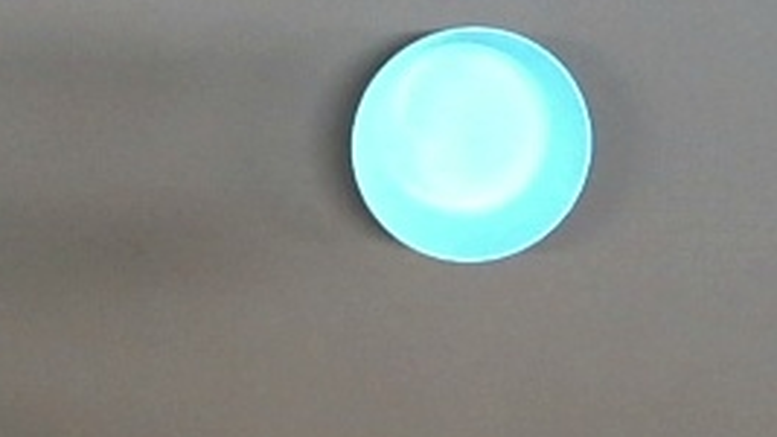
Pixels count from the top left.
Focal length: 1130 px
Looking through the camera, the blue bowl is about five hundred ninety-three millimetres away.
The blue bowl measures one hundred twenty-three millimetres across.
